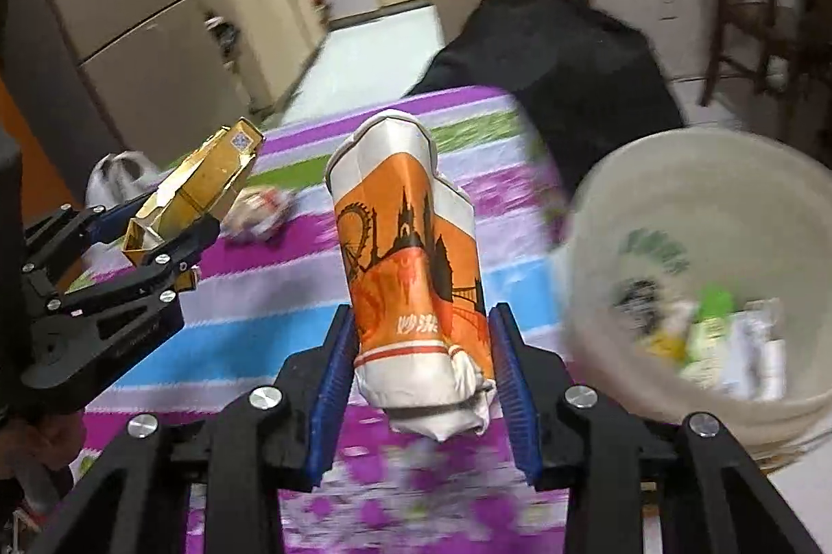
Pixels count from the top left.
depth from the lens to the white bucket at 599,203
Roughly 11.4 in.
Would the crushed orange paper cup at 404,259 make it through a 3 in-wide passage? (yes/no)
Yes.
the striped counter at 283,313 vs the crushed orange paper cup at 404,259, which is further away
The striped counter.
